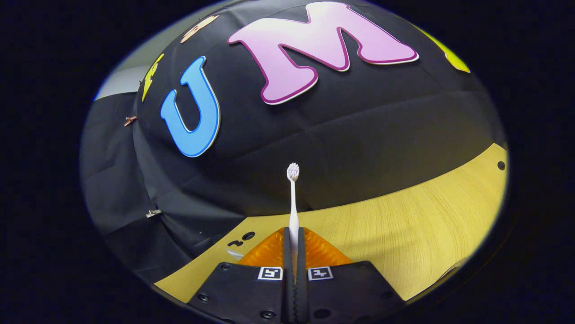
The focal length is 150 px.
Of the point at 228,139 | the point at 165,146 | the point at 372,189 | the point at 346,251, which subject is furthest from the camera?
the point at 165,146

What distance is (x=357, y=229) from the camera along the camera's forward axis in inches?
9.78

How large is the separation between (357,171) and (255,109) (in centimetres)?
27.0

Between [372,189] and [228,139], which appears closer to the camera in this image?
[372,189]

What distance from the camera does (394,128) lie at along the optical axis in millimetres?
218

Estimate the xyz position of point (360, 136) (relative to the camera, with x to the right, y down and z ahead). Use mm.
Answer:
(141, -67, 254)

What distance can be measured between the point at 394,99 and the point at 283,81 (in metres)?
0.22

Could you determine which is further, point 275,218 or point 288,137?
point 275,218

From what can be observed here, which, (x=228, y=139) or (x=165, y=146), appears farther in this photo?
(x=165, y=146)

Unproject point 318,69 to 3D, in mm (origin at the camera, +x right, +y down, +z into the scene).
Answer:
(56, -201, 204)

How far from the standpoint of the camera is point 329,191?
35.4 centimetres

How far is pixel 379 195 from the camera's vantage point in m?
0.31

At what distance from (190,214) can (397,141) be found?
83.8 cm

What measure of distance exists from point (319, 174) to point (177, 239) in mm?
903

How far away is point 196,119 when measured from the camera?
12.92 inches

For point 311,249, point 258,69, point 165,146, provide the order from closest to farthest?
point 311,249 < point 258,69 < point 165,146

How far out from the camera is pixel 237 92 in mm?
268

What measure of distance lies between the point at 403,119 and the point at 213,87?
431 mm

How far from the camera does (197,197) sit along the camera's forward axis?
1.779ft

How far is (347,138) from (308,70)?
16.7 cm

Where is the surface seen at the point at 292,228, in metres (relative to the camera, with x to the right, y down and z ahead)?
(0.005, 0.069, 0.132)

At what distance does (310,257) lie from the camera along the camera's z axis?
84mm

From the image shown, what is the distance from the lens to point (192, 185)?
505mm
